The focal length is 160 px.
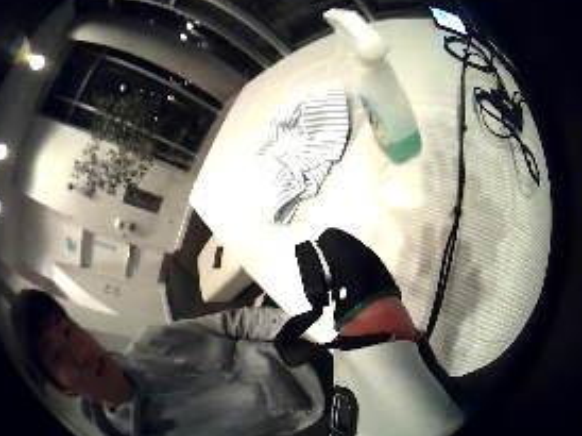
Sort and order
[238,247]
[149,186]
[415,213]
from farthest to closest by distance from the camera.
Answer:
1. [149,186]
2. [238,247]
3. [415,213]

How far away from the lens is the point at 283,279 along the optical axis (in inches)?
11.45

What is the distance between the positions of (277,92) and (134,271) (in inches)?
143.24

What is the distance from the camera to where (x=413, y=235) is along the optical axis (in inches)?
7.21

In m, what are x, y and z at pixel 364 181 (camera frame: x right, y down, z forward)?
(0.116, -0.056, 0.245)

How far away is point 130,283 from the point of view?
6.670 feet

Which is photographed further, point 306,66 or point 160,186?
point 160,186

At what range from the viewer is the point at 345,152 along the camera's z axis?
280mm

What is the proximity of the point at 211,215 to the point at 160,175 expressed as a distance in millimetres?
2371

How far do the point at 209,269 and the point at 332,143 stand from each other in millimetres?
1164

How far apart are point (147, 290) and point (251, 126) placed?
136.57 inches

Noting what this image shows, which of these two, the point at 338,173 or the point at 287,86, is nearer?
the point at 338,173

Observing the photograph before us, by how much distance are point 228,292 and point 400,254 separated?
114.0 cm

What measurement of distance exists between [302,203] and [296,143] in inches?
5.06

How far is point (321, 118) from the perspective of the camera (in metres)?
0.267

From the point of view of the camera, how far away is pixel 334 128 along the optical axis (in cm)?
27.4

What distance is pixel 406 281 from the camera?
0.570 ft

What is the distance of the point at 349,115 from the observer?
11.56 inches

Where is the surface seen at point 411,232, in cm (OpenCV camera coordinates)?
(15.4, 2.0, 18.6)

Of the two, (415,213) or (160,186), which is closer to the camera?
(415,213)

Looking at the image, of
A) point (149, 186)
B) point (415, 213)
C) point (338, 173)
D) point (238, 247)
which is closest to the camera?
point (415, 213)

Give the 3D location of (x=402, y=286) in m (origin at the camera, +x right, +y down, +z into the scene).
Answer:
(0.140, 0.085, 0.176)

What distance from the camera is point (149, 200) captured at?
201.6 cm
